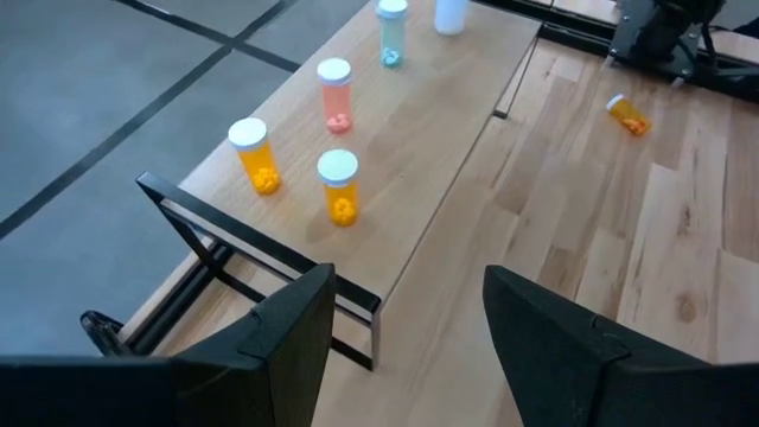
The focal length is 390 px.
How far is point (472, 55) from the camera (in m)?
0.411
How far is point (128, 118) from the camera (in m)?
1.716
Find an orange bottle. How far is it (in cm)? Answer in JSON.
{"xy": [249, 134], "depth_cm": 26.5}
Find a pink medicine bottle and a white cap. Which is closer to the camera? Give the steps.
Pink medicine bottle: pixel (333, 70), depth ≈ 30.2 cm
White cap: pixel (338, 161), depth ≈ 25.1 cm
Comparison: 25.1 < 30.2
Answer: white cap
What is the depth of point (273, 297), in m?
0.081
